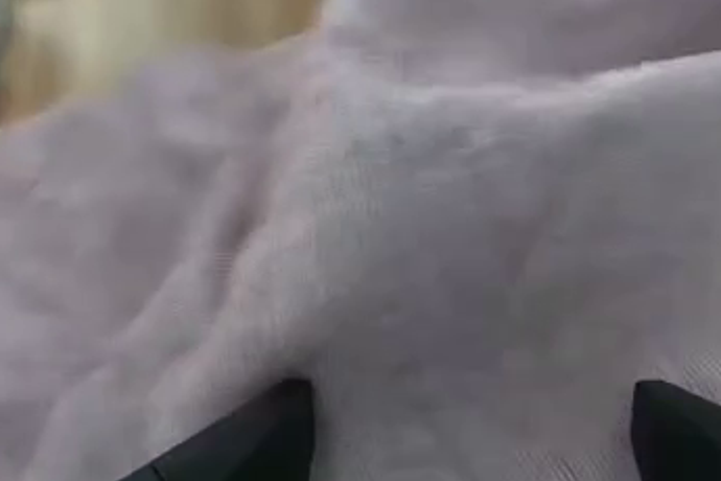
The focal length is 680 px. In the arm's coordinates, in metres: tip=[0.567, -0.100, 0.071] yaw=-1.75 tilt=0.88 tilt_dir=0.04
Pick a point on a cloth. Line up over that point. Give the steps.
Cloth: at (458, 396)
Spot straight below the gripper: (490, 426)
Error right in the picture ≈ -0.005 m
Error up in the picture ≈ 0.005 m
Picture right, in the arm's axes = (cos(yaw), sin(yaw)) = (cos(-1.75), sin(-1.75)) = (-0.178, -0.984)
Picture up, in the arm's axes = (-sin(yaw), cos(yaw)) = (0.984, -0.178)
Move = error right × picture right + error up × picture up = -0.005 × (-0.178, -0.984) + 0.005 × (0.984, -0.178) = (0.006, 0.004) m
Goal = tip + move = (0.567, -0.100) + (0.006, 0.004) = (0.573, -0.096) m
Distance to move = √(0.006² + 0.004²) = 0.007 m
Lined up to begin with (within 0.02 m)? 0.007 < 0.02, so yes
